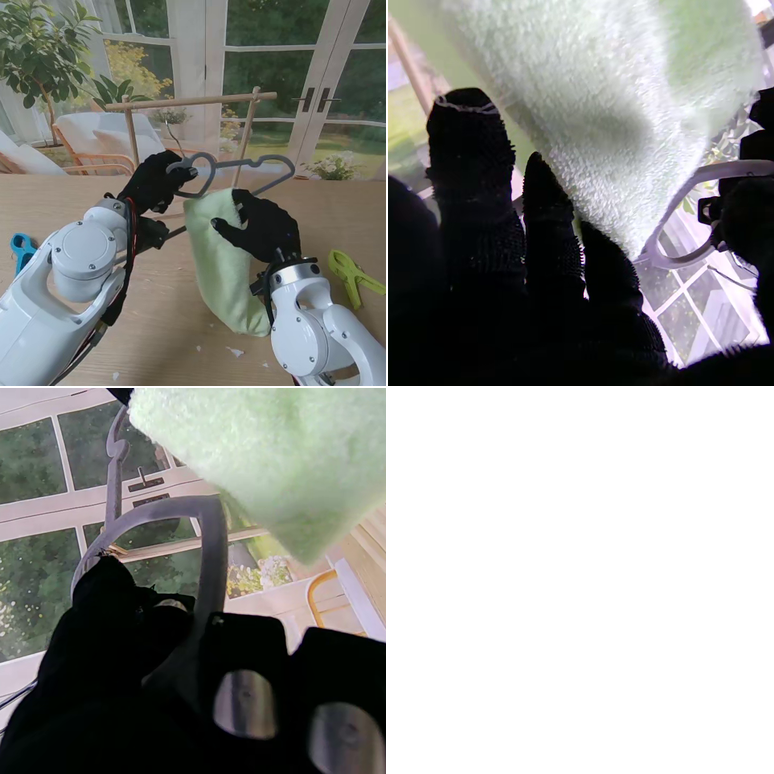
the surface at <343, 742> depth estimate:
0.073 metres
the surface at <72, 441> depth estimate:
0.606 metres
the surface at <69, 407> depth estimate:
0.641 metres
the surface at <84, 461> depth estimate:
0.591 metres
the surface at <44, 620> depth estimate:
0.453 metres
the surface at <289, 606> depth estimate:
0.566 metres
